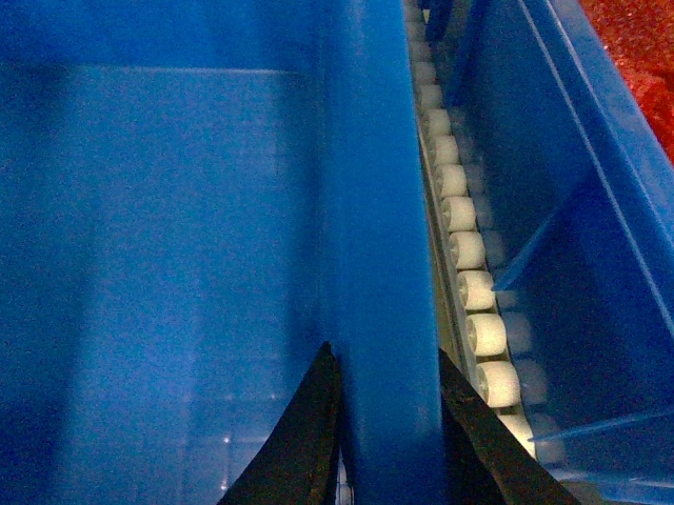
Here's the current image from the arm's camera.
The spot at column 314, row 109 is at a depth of 27.2 cm.
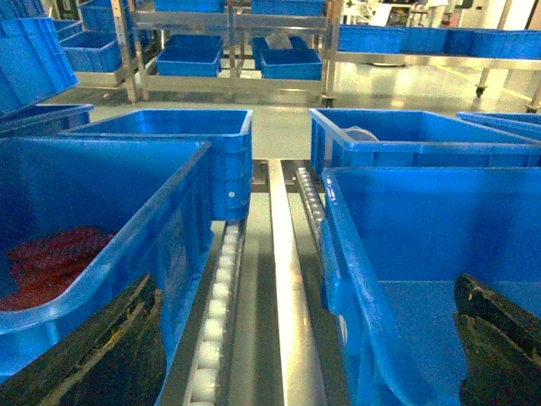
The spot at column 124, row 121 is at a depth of 85.7 cm.
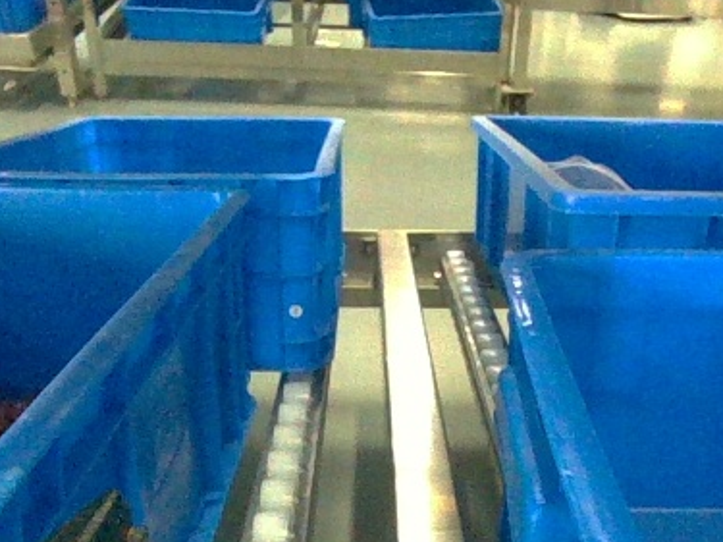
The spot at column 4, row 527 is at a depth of 18.9 cm.
